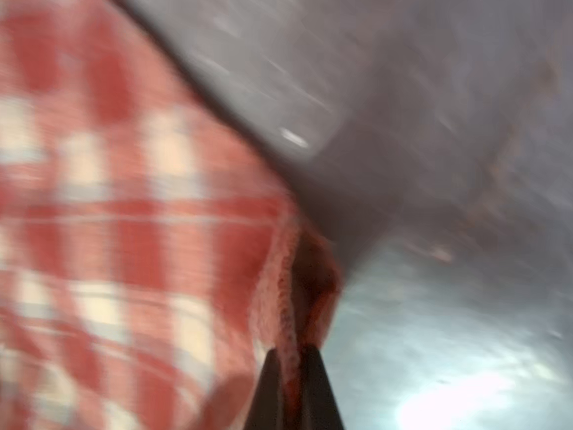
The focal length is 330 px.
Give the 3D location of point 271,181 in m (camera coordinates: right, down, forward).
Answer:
(-0.006, -0.014, 0.140)

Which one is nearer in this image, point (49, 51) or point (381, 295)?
point (381, 295)

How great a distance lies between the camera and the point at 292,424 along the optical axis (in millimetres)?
79

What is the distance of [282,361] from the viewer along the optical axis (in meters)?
0.089

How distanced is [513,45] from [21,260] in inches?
12.86

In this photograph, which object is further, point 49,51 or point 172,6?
point 49,51

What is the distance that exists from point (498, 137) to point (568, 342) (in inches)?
2.24

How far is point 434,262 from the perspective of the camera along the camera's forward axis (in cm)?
11.2

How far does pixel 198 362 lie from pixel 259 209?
0.094 meters

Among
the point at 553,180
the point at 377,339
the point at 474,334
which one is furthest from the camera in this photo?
the point at 377,339

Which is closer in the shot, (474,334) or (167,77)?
(474,334)

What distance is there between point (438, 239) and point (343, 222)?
3.4cm

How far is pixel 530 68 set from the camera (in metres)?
0.086

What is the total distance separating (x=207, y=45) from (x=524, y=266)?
5.58 inches

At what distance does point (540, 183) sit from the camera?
91 millimetres

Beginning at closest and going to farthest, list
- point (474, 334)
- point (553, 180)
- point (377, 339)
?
point (553, 180)
point (474, 334)
point (377, 339)

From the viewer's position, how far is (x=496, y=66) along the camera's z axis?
8.9cm

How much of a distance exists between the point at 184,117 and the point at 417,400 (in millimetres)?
145

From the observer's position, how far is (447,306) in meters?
0.113

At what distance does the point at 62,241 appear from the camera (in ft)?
0.741

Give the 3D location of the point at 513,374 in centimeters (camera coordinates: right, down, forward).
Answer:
(6.9, 4.5, 10.8)

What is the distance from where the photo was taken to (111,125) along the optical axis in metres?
0.183

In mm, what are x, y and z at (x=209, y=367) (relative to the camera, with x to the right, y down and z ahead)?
(-40, 72, 182)
